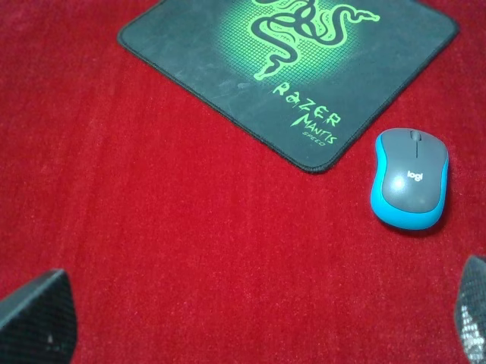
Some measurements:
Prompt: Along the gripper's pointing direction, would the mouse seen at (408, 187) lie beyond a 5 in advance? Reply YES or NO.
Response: YES

